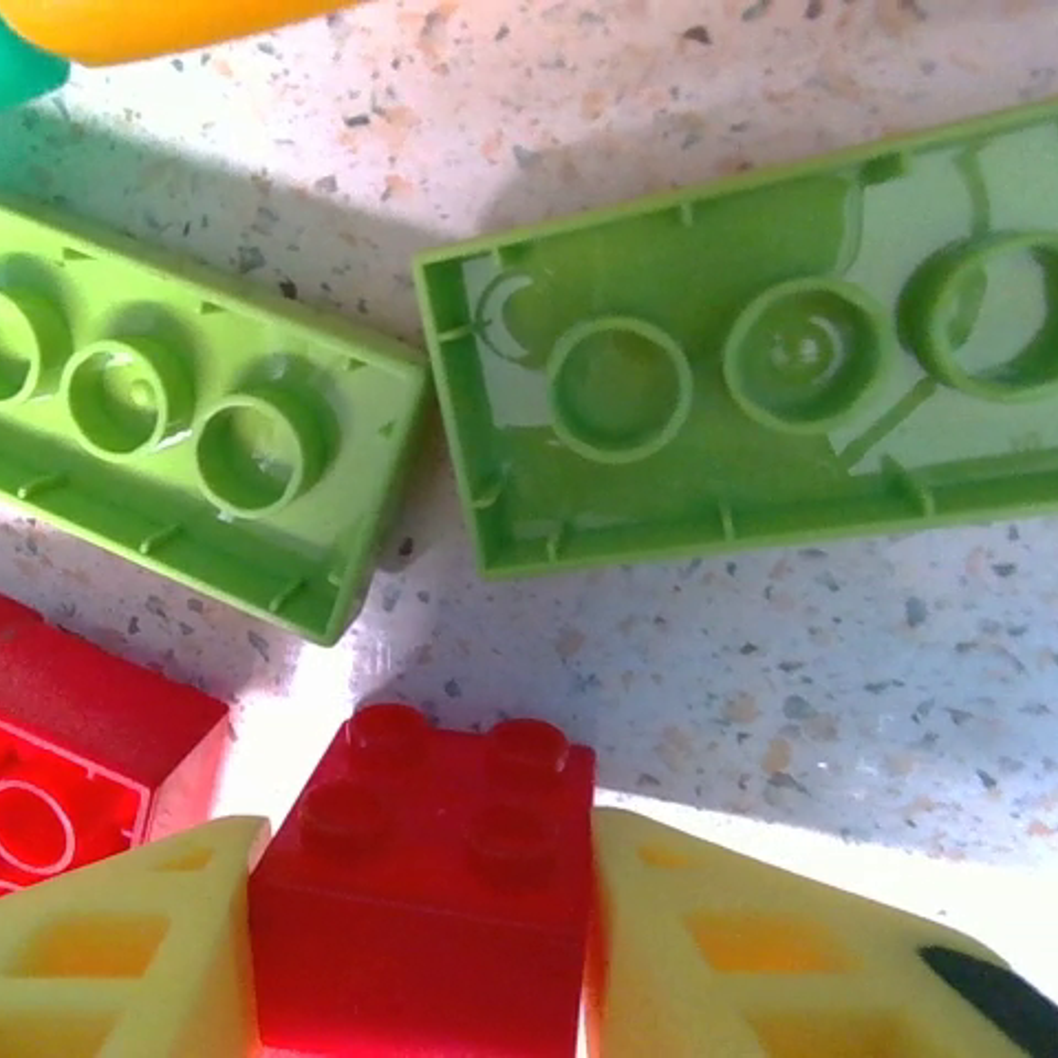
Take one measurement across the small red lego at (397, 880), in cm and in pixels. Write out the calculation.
Real size ≈ 3.1 cm
Edges: (252, 880), (591, 880)
Size in pixels = 591 − 252 = 339 px
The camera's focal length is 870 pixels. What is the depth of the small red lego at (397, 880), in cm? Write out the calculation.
Depth = focal length × real size / size in pixels = 870 × 3.1 / 339 = 8.0 cm
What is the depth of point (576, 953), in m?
0.073
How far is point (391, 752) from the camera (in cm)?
9.5
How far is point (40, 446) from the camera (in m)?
0.101
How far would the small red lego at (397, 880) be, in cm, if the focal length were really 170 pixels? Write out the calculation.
Depth = focal length × real size / size in pixels = 170 × 3.1 / 339 = 1.6 cm
